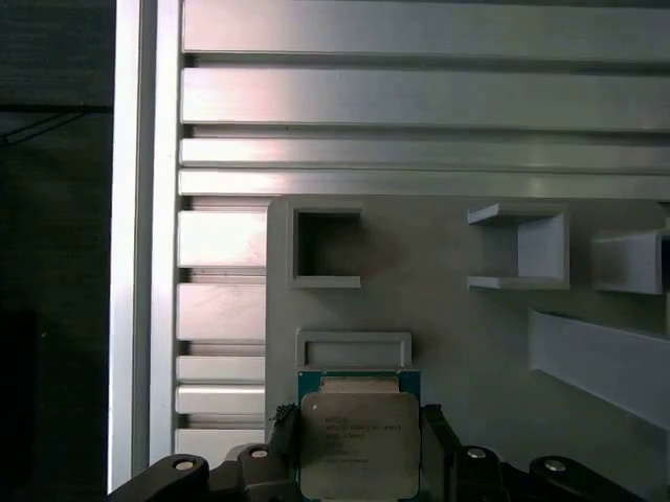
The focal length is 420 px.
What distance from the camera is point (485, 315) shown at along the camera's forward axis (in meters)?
0.22

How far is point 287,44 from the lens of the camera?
230 mm

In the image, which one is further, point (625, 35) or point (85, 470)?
point (85, 470)

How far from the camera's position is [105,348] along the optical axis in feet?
3.43

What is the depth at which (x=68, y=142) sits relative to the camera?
1.07 m

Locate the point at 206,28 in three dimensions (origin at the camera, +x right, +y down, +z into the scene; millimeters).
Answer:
(-70, -126, 230)

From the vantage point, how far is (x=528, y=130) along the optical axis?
232 mm

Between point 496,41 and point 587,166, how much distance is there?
87 mm

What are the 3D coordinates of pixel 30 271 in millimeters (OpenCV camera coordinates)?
(-773, 41, 1051)

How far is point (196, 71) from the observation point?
0.23 meters

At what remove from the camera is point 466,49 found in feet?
0.76

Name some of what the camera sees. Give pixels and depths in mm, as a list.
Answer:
- cpu (359,439): 147 mm

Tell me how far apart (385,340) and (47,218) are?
1.15 metres

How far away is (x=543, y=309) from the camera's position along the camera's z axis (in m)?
0.22

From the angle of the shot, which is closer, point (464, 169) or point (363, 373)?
point (363, 373)

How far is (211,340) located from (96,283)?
98.5cm

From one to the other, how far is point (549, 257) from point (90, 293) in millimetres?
1124
